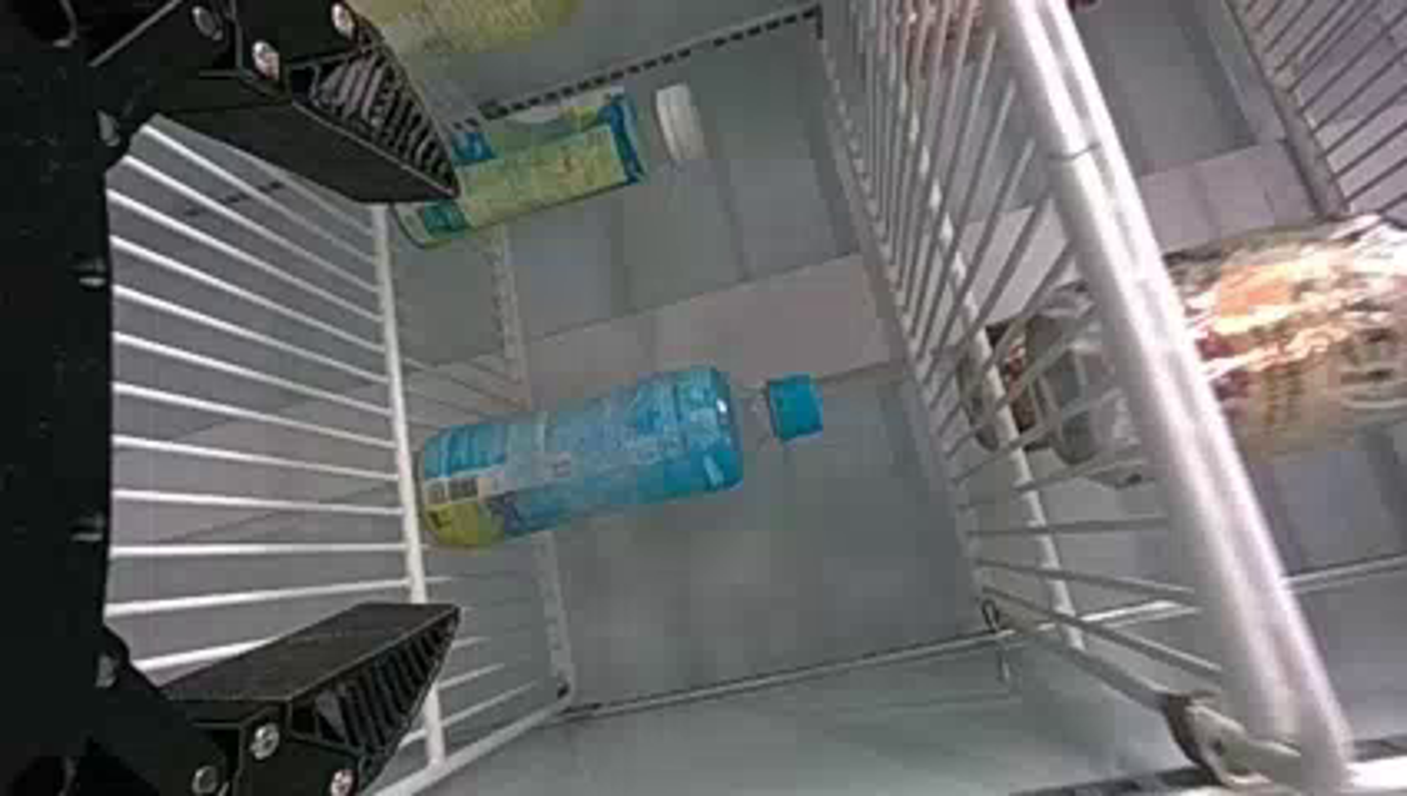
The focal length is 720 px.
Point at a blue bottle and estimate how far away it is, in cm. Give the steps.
Location: (642, 446)
Edges: (422, 495), (816, 402)
Size in the image = √((816 − 422)² + (495 − 402)²) = 405 px
Real size ≈ 20.0 cm
Depth = focal length × real size ÷ size in the image = 720 × 20.0 ÷ 405 = 35.6 cm
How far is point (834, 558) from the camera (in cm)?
49.4
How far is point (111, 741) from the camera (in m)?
0.080
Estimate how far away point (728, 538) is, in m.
0.512
